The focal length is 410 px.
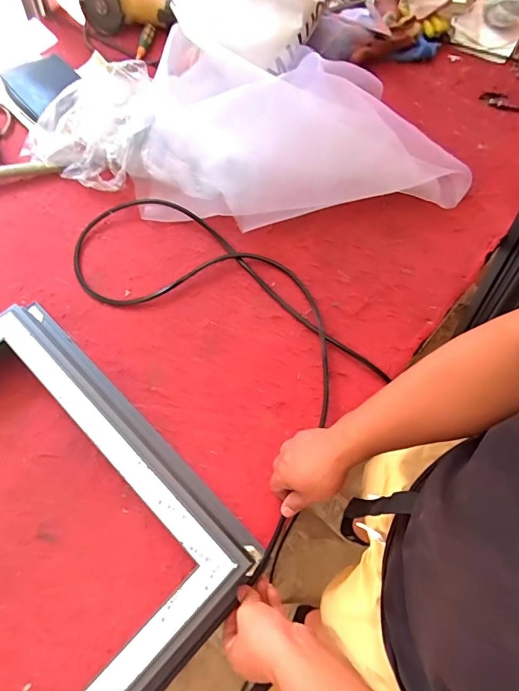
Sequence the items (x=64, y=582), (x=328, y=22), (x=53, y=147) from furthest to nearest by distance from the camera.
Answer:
(x=328, y=22), (x=53, y=147), (x=64, y=582)

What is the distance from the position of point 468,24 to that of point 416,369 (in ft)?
4.247

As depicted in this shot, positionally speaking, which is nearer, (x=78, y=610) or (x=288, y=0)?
(x=78, y=610)

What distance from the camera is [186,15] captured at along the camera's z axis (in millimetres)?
893

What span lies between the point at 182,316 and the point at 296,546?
0.948 m

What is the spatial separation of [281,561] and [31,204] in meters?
1.205

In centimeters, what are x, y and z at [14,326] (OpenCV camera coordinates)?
(-38.5, -3.0, 64.5)

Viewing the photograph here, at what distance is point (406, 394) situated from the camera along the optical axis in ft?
1.442

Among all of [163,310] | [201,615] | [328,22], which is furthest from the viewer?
[328,22]

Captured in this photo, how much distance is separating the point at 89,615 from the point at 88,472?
0.185 metres

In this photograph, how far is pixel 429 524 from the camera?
1.215 feet

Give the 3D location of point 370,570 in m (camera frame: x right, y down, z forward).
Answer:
(0.170, 0.344, 0.628)

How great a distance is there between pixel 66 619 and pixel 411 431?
508 millimetres

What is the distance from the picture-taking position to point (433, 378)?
16.55 inches

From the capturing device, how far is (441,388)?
41.3 centimetres

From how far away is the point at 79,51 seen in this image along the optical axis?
104.8 cm

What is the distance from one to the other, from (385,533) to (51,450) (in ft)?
1.707

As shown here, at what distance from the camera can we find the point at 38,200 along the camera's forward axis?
83.5 centimetres

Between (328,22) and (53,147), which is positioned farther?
(328,22)

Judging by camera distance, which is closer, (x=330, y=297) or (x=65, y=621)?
(x=65, y=621)

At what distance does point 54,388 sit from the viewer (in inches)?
23.83

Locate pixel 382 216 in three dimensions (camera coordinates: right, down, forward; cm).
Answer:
(24.6, -26.0, 82.5)

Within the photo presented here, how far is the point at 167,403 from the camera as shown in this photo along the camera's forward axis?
0.665m
